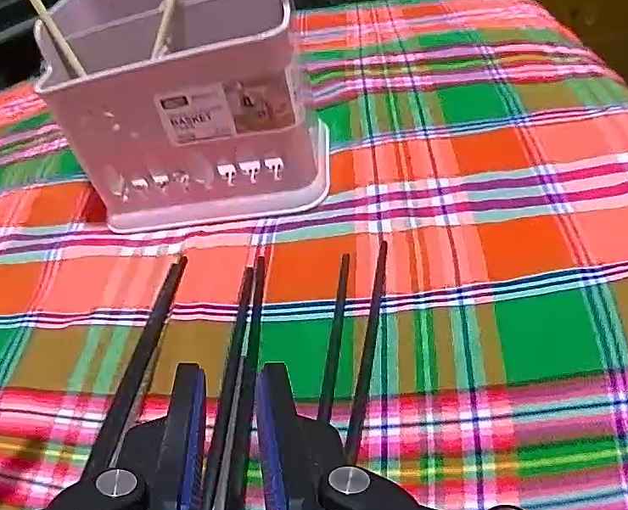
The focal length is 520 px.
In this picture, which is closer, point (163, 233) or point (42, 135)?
point (163, 233)

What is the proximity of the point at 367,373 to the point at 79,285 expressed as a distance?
7.05 inches

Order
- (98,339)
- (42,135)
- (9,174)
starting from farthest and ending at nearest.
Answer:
1. (42,135)
2. (9,174)
3. (98,339)

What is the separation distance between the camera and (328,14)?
55.6 cm

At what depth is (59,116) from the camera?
0.262m

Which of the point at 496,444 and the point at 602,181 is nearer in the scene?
the point at 496,444

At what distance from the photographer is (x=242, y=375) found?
0.744 feet

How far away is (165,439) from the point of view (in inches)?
3.52

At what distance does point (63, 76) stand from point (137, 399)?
0.652 feet

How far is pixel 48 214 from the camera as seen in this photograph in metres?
0.345

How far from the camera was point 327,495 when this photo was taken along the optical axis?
0.254 ft

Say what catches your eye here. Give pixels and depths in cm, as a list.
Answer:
- plaid tablecloth [568, 274]: 22.5 cm
- pink utensil basket [197, 104]: 25.9 cm

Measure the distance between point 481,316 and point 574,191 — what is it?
0.102 meters

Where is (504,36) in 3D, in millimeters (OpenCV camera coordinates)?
(170, -183, 402)

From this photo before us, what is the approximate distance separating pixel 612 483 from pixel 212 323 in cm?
19.5

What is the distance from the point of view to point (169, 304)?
0.265 meters

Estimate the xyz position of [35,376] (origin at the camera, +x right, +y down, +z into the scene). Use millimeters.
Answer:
(-145, 65, 242)

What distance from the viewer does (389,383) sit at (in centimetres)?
21.1
